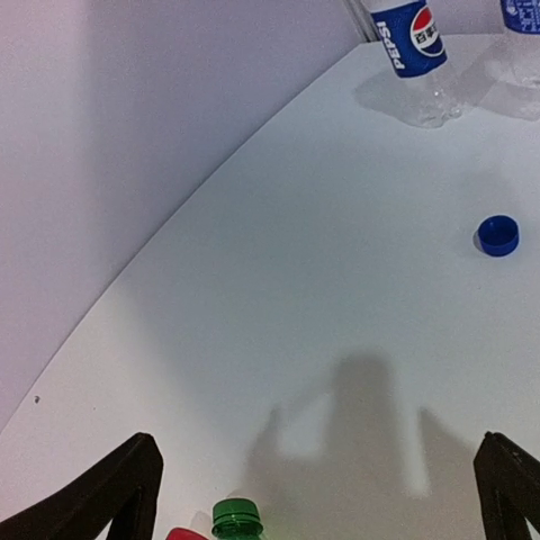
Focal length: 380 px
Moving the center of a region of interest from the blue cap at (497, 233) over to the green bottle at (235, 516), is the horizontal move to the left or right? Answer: left
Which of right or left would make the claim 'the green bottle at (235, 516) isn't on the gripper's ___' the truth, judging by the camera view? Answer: right
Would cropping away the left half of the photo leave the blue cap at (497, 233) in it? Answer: yes
